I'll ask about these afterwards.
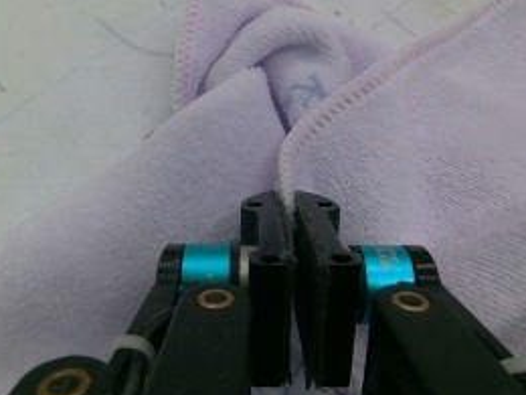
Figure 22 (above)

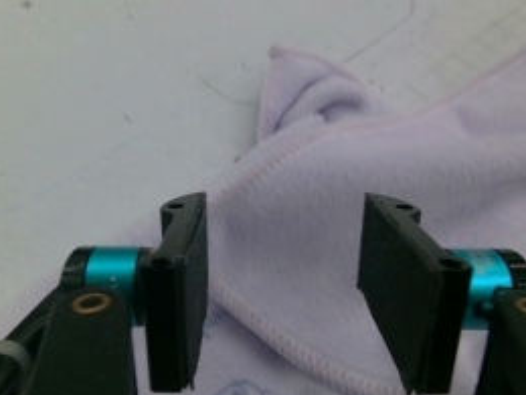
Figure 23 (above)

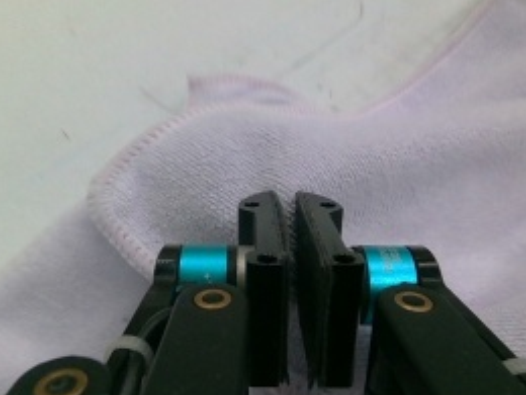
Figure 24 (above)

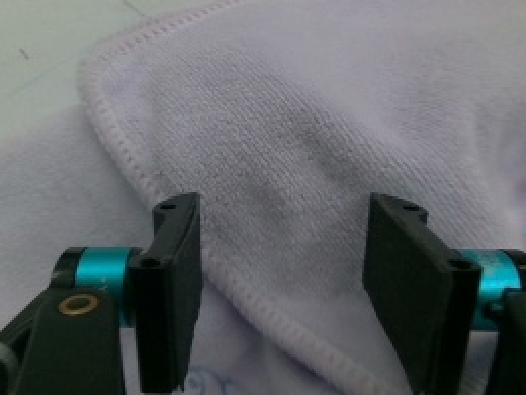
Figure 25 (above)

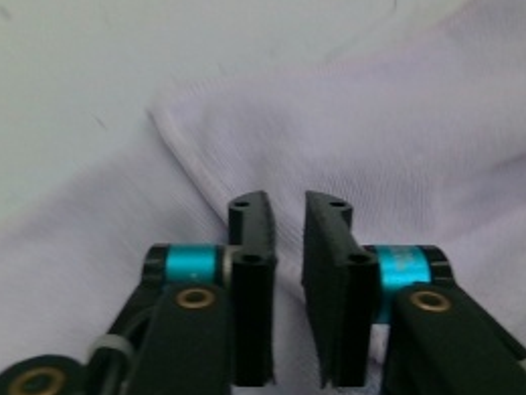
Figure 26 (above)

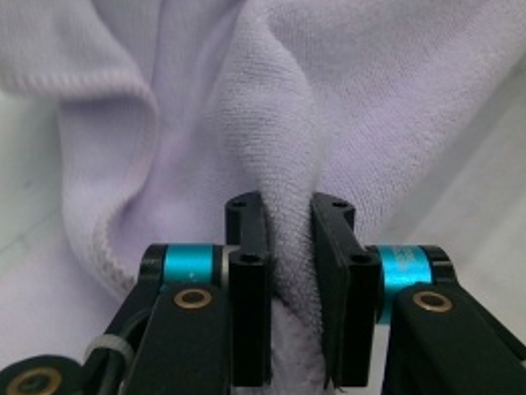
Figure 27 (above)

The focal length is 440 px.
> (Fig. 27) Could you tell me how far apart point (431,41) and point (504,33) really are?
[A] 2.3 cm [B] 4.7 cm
A
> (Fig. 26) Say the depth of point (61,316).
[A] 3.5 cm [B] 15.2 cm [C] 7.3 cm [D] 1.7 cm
B
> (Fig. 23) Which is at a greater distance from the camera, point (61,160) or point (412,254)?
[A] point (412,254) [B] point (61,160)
B
